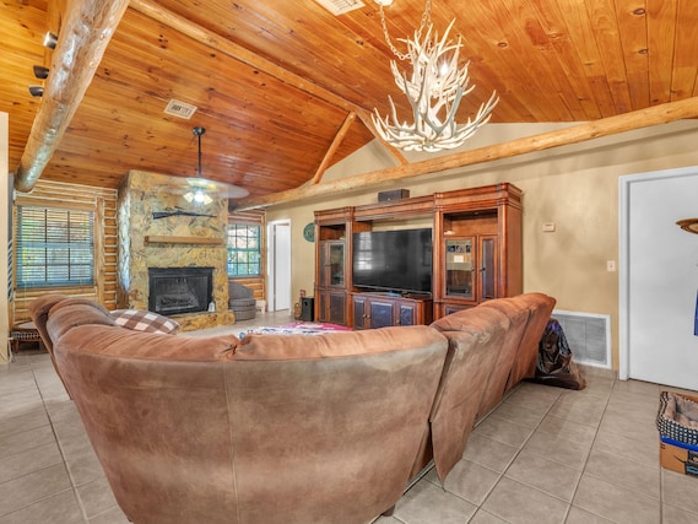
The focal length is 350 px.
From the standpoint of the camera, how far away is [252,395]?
1171 mm

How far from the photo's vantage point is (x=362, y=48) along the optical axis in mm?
3131

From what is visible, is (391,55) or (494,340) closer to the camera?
(494,340)

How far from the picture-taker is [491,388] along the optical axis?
2302 millimetres

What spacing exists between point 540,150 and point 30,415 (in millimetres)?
5150

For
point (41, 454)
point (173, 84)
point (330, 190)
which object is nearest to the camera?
point (41, 454)

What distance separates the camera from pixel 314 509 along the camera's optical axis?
53.8 inches

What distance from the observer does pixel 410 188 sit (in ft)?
17.5

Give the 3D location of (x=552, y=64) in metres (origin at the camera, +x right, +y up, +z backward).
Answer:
(1.57, 1.52, -2.59)

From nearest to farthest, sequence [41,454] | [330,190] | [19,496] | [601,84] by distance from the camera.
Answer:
[19,496]
[41,454]
[601,84]
[330,190]

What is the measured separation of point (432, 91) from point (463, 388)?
70.3 inches

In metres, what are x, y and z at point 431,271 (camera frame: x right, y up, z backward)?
(1.13, -0.14, -4.70)

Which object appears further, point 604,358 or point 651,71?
point 604,358

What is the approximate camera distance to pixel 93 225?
6.16 metres

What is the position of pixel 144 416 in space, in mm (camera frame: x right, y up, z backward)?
(-732, -554, -1276)

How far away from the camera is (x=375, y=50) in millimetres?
3114

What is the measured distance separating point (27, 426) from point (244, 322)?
4.18 meters

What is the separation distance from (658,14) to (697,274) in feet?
7.92

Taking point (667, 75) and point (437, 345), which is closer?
point (437, 345)

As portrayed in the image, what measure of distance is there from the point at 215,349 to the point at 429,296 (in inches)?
154

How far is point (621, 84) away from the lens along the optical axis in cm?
265

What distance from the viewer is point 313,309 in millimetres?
6375

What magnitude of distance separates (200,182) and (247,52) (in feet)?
5.31
